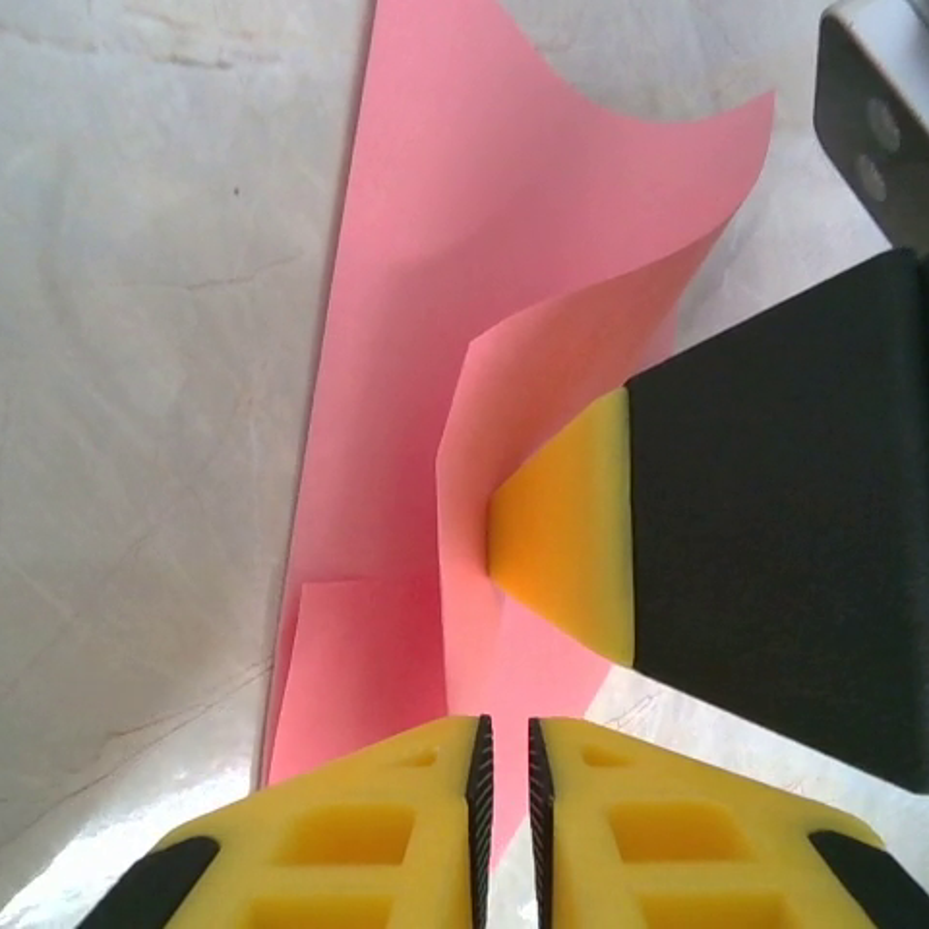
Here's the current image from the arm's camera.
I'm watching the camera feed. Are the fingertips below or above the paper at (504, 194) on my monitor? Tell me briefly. The fingertips appear below the paper at (504, 194) in the frame.
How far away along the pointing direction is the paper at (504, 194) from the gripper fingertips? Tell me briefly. Approximately 0.076 m.
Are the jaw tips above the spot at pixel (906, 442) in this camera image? No.
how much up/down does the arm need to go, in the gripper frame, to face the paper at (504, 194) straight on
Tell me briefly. About 0.057 m up.
